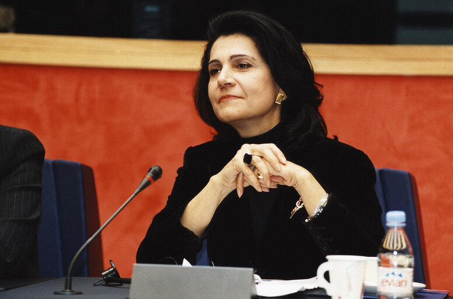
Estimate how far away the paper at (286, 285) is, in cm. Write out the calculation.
Edge pixels: (255, 289), (318, 285)
Physical span: about 11.1 cm
Apparent span = sqrt((318 - 255)^2 + (289 - 285)^2) = 63 px
Focal length: about 2690 px
Distance = focal length * physical span / apparent span = 2690 * 11.1 / 63 = 474.0 cm
